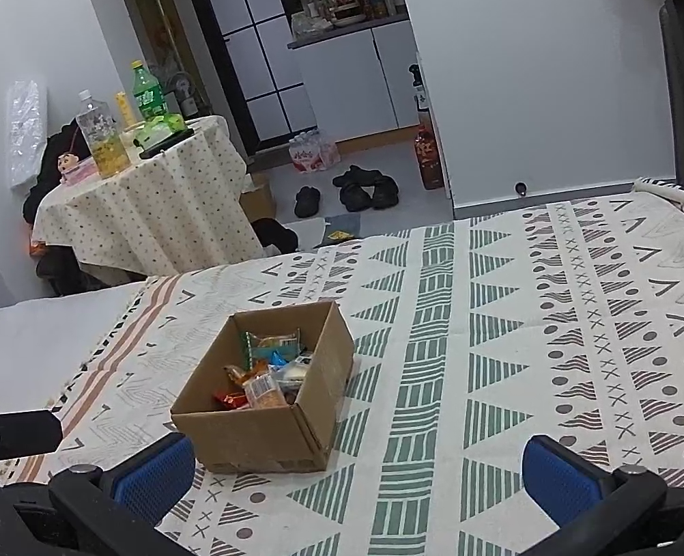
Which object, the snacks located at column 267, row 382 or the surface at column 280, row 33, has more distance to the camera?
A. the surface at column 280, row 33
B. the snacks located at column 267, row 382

A. the surface at column 280, row 33

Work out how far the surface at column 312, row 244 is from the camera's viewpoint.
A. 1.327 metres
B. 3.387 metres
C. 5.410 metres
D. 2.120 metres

D. 2.120 metres

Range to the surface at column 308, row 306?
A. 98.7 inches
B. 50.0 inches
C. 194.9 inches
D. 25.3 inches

D. 25.3 inches

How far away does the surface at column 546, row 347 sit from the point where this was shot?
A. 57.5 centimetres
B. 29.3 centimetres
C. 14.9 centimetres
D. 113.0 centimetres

A. 57.5 centimetres

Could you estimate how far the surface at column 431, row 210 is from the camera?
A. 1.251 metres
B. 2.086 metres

B. 2.086 metres

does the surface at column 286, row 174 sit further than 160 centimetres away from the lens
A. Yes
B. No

A. Yes

